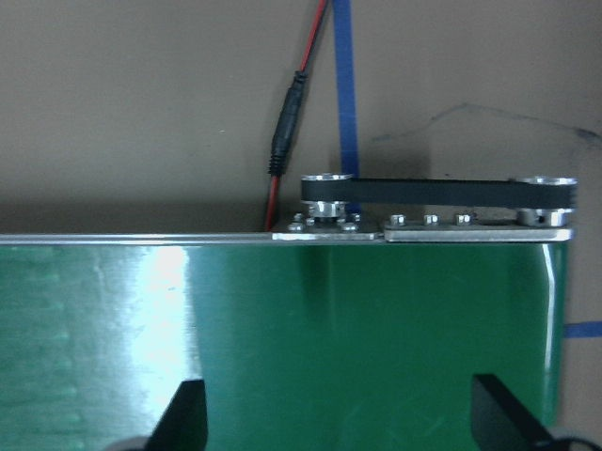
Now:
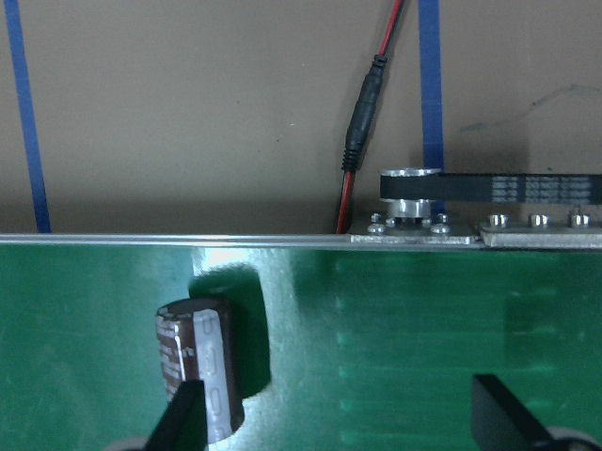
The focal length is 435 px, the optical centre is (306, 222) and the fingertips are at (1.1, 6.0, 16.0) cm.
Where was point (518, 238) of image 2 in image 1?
[412, 234]
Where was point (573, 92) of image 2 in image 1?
[465, 109]
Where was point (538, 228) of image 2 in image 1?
[429, 226]
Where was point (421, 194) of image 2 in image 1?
[337, 196]
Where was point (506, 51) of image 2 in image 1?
[409, 72]
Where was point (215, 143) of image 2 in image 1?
[148, 146]
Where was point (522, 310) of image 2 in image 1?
[422, 298]
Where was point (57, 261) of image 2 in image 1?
out of view
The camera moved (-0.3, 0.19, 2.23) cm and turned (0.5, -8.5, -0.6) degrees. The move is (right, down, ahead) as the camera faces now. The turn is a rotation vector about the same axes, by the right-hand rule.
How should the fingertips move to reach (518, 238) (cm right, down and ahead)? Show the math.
Same point in image 1: (412, 234)
Lens distortion: small
Without the rotation = (412, 234) rotated by (-0.5, 8.5, 0.6) degrees = (483, 240)
Disparity in x = 483 - 518 = -35 px
Pixels from centre = 483 - 306 = 177 px
Depth = (focal length * move right - pixels from centre * move ahead) / disparity = (435 * (-0.3) - 177 * 2.23) / (-35) = (-130.5 - 394.71) / (-35) = -525.21 / (-35) = 15.0 cm
Right of the camera = (x - centre x) * depth / focal length = (518 - 306) * 15.0 / 435 = 7.3 cm
Down from the camera = (y - centre y) * depth / focal length = (238 - 222) * 15.0 / 435 = 0.6 cm
From the fingertips = (right, down, depth) - fingertips = (7.3, 0.6, 15.0) - (1.1, 6.0, 16.0) = (6.2, -5.4, -1.0) cm
Between the fingers? no
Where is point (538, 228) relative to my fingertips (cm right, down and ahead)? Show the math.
Same point in image 1: (429, 226)
Lens distortion: small
Without the rotation = (429, 226) rotated by (-0.5, 8.5, 0.6) degrees = (502, 232)
Disparity in x = 502 - 538 = -36 px
Pixels from centre = 502 - 306 = 196 px
Depth = (focal length * move right - pixels from centre * move ahead) / disparity = (435 * (-0.3) - 196 * 2.23) / (-36) = (-130.5 - 437.08) / (-36) = -567.58 / (-36) = 15.8 cm
Right of the camera = (x - centre x) * depth / focal length = (538 - 306) * 15.8 / 435 = 8.4 cm
Down from the camera = (y - centre y) * depth / focal length = (228 - 222) * 15.8 / 435 = 0.2 cm
From the fingertips = (right, down, depth) - fingertips = (8.4, 0.2, 15.8) - (1.1, 6.0, 16.0) = (7.3, -5.8, -0.2) cm
Between the fingers? no
